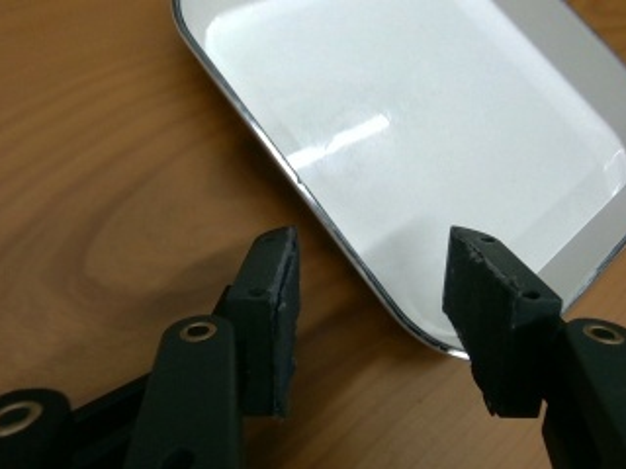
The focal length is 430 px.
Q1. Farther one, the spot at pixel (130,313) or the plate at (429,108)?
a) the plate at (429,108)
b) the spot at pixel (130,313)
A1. a) the plate at (429,108)

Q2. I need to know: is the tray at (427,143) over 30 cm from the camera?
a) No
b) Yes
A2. a) No

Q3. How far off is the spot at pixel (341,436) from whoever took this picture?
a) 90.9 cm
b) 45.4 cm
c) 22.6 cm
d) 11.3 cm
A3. d) 11.3 cm

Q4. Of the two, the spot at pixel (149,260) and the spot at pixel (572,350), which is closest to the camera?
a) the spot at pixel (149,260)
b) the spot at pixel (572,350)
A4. b) the spot at pixel (572,350)

